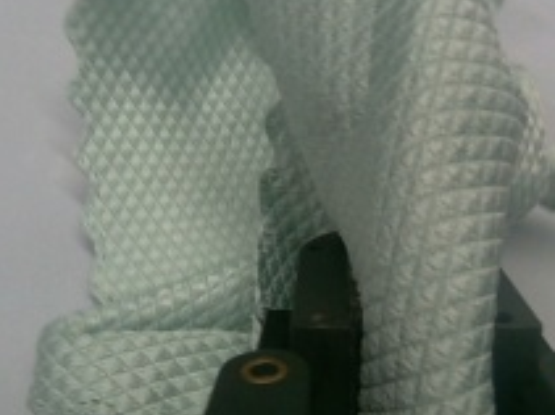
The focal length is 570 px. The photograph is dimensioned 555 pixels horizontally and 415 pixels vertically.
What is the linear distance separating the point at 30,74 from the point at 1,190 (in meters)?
0.03

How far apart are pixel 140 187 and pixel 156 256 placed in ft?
0.06

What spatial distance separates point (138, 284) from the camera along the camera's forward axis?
0.340 feet

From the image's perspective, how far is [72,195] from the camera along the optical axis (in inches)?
5.02

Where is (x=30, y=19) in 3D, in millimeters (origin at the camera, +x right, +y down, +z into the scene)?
(-66, -50, 165)

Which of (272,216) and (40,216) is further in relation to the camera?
(40,216)

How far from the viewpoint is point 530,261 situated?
0.12 m

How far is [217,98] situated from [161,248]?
0.04 meters

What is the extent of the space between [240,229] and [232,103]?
3.1cm

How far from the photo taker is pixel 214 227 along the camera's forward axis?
0.11 meters

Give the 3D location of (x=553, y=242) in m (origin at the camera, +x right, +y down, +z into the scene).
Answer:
(0.062, 0.008, 0.122)

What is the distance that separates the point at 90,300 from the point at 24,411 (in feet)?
0.07

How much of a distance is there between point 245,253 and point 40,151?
0.206 feet

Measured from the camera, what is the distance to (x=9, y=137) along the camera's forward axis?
0.15 m

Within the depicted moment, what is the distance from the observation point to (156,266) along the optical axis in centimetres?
10.8

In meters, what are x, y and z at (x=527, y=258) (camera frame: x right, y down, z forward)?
(0.055, 0.011, 0.121)

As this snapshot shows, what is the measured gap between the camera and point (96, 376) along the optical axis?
9.0 centimetres

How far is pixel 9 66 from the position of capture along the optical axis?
15.7cm

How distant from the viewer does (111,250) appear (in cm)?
10.9
